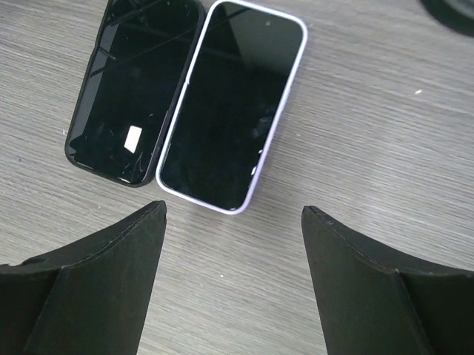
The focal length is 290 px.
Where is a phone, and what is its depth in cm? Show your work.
Position in the image: (250, 44)
Opposite edges: (182, 88), (278, 121)
Apparent span = sqrt((278 - 182)**2 + (121 - 88)**2) = 102 px
True span ~ 7.4 cm
Depth = focal length * true span / apparent span = 290 * 7.4 / 102 = 21.0 cm
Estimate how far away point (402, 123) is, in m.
0.210
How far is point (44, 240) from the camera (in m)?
0.245
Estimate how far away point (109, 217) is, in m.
0.238
